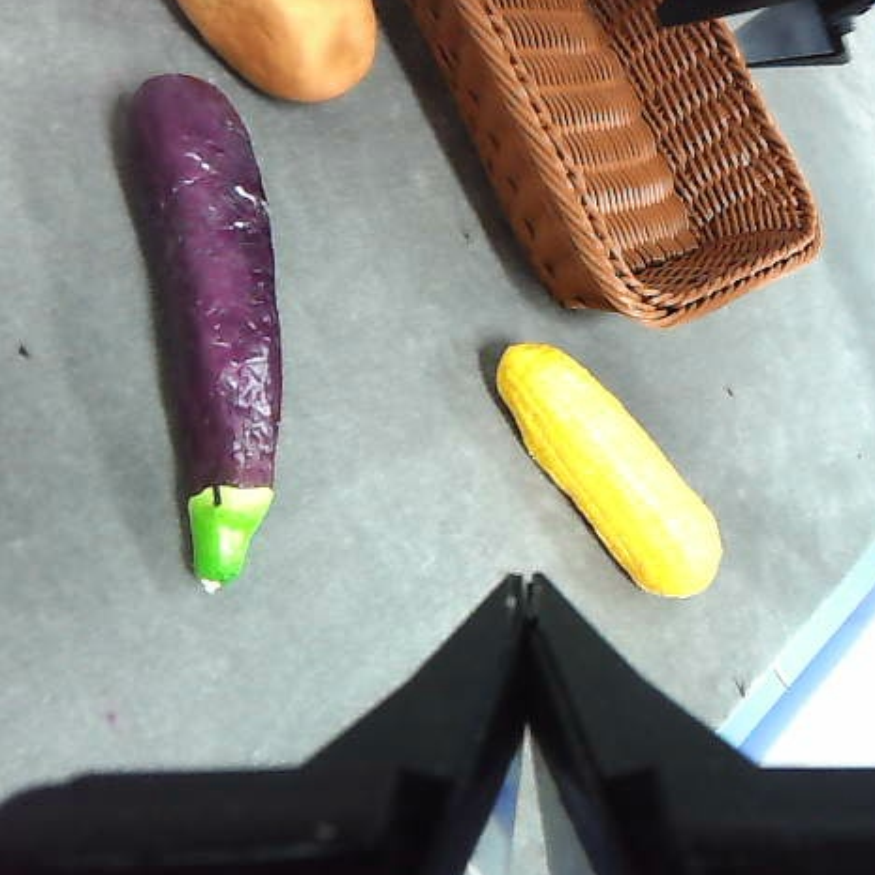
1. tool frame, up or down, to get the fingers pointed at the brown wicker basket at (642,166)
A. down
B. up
B
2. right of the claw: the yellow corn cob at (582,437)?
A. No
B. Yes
B
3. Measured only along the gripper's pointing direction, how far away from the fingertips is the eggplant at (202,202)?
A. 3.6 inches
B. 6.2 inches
B
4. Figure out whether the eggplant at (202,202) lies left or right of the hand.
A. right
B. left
B
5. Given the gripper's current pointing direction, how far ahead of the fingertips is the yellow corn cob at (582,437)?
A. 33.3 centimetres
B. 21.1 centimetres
B
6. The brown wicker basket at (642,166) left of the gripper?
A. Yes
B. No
B
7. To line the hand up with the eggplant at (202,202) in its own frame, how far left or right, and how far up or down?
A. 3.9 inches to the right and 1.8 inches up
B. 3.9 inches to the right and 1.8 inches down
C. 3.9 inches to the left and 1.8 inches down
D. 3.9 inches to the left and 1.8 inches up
D
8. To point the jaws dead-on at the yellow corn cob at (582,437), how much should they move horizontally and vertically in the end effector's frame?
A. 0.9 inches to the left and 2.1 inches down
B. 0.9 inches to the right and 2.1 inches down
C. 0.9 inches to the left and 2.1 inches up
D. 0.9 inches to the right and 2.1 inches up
B
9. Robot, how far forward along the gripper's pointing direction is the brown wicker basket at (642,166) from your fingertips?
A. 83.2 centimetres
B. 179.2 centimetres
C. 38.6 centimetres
C
